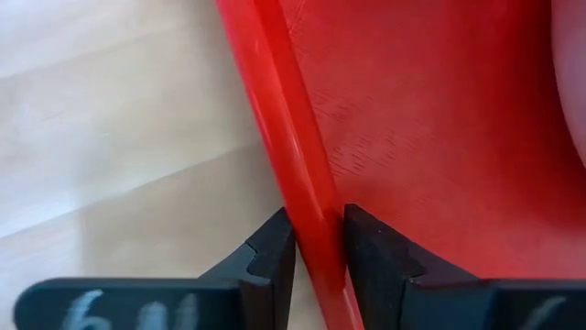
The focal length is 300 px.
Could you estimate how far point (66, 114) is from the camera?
83 millimetres

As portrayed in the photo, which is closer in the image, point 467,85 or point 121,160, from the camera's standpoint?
point 121,160

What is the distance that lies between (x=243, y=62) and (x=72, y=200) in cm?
6.4

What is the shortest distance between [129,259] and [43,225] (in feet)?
0.084

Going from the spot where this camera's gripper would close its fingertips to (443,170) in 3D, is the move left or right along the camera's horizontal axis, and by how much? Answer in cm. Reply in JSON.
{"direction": "right", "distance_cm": 4.5}

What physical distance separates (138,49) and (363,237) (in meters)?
0.083

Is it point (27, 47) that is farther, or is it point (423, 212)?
point (423, 212)

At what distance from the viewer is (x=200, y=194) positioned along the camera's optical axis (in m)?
0.093

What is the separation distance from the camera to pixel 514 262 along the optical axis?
0.387 feet

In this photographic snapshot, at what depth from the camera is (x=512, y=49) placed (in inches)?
4.30

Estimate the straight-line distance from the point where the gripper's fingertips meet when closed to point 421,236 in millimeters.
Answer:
38

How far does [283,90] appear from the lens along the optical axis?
87mm

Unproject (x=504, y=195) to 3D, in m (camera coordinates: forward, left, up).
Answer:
(0.114, -0.081, -0.011)

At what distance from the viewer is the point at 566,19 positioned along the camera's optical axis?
0.106 meters

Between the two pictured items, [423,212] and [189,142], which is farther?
[423,212]

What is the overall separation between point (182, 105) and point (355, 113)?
0.186 ft

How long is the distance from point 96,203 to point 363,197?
8.6 centimetres

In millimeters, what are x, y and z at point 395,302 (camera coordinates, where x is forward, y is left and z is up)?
(64, -22, -30)

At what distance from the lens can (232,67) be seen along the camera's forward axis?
0.294 ft

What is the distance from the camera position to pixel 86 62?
3.24 inches

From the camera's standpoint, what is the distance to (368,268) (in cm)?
7.9

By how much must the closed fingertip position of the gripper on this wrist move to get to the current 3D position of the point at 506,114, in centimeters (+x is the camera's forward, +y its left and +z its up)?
(0.2, -7.0, 3.9)

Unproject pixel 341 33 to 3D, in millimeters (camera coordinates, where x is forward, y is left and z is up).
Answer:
(100, -16, 46)

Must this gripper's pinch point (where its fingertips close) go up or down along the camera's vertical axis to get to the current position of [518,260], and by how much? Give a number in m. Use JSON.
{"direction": "down", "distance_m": 0.018}

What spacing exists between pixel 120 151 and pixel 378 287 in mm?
81
